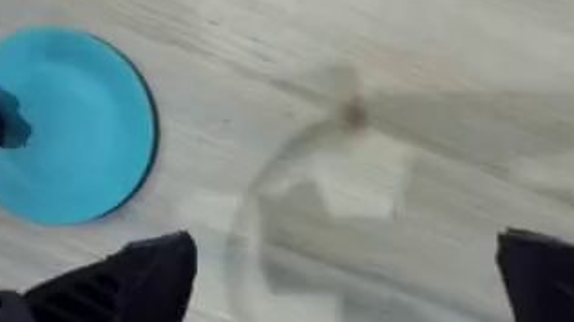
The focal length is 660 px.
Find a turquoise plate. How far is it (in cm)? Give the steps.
Pixel: (66, 123)
Edges: (50, 222), (77, 31)
Span in pixels = sqrt((77 - 50)^2 + (222 - 31)^2) = 193 px
Real span: about 11.4 cm
Distance from the camera = focal length * real span / span in pixels = 660 * 11.4 / 193 = 39.0 cm
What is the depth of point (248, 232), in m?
0.41
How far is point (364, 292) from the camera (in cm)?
41.3
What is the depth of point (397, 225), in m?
0.41
